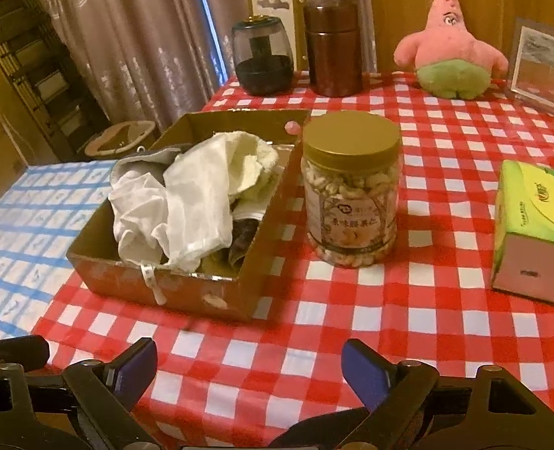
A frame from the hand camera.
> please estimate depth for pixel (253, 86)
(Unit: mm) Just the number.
725
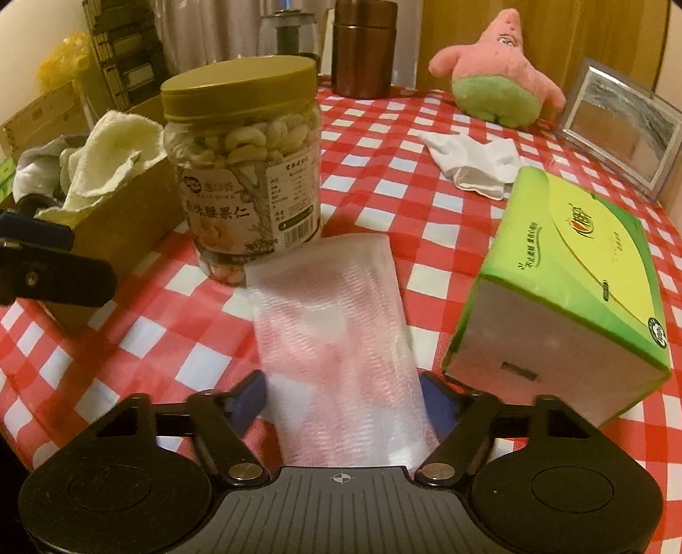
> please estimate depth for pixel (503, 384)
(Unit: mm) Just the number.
138
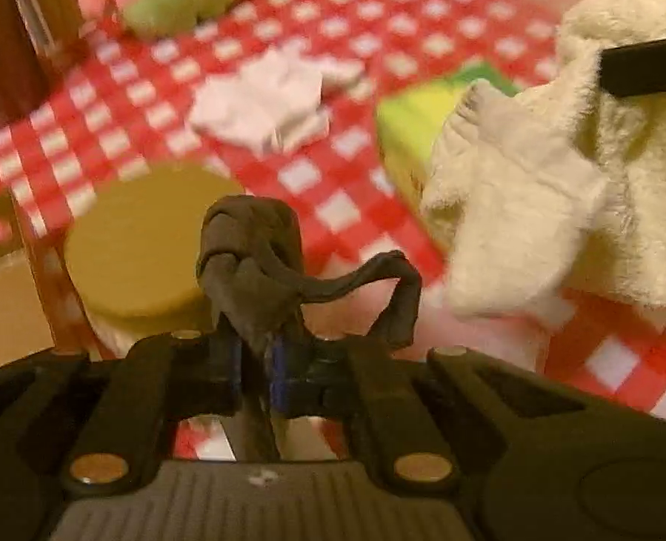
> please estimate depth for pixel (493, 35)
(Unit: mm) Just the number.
519
